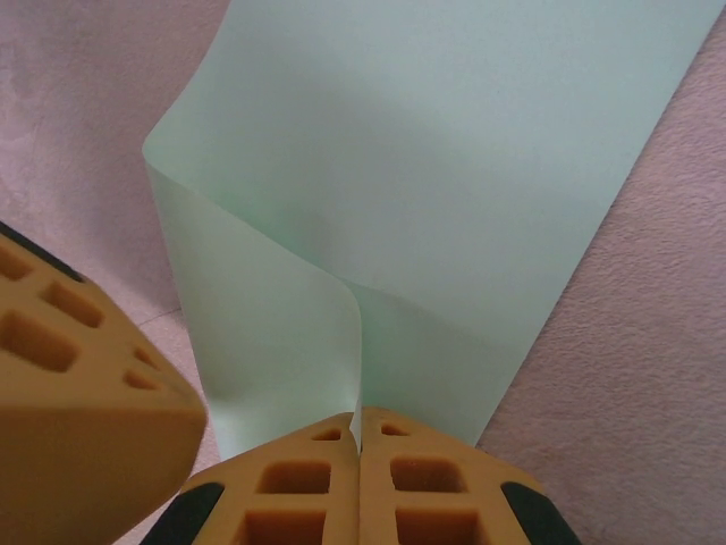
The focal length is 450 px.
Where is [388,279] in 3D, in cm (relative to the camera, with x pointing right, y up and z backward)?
(0.6, -0.2, -9.3)

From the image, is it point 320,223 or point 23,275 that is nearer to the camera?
point 23,275

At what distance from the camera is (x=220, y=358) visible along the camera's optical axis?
11.0cm

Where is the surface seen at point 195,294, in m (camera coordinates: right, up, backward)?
(-0.042, -0.006, -0.114)

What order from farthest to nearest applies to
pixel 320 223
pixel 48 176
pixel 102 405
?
1. pixel 48 176
2. pixel 320 223
3. pixel 102 405

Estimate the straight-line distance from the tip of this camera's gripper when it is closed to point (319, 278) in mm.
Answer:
34

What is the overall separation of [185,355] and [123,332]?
43 mm

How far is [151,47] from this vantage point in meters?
0.121

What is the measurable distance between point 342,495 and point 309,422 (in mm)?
40

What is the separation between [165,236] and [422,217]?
71mm

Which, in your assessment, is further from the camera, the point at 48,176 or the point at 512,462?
the point at 48,176

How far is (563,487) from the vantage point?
8.0 cm

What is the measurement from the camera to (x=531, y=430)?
0.269ft

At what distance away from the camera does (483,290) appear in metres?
0.085

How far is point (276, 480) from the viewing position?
0.072m

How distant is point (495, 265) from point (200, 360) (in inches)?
3.00

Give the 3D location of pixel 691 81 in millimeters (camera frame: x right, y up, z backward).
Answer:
(54, 31, -72)

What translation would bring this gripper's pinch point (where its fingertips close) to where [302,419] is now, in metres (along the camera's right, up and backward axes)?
(-0.014, 0.000, -0.007)

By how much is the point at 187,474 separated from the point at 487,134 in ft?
0.263

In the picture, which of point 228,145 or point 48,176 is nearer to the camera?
point 228,145

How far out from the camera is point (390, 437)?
0.255 feet

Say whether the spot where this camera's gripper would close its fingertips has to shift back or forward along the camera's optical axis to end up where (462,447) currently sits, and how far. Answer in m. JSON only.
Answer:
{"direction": "back", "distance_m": 0.019}

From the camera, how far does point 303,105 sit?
10.2 centimetres

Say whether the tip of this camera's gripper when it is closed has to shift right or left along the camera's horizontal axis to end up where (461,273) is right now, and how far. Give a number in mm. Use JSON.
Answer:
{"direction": "right", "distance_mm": 19}

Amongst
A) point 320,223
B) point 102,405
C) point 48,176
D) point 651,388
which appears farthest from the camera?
point 48,176

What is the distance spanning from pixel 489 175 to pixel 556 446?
0.051 m

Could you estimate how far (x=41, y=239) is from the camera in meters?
0.142
